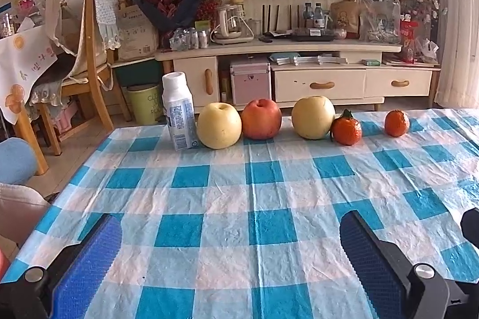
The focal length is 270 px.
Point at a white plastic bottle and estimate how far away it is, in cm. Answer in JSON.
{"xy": [179, 111], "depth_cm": 45.3}
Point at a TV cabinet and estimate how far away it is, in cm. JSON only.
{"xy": [297, 68], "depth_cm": 144.3}
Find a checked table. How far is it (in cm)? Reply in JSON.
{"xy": [266, 245], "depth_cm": 28.7}
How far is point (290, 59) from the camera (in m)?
1.49
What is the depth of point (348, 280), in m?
0.23
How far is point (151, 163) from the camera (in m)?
0.46
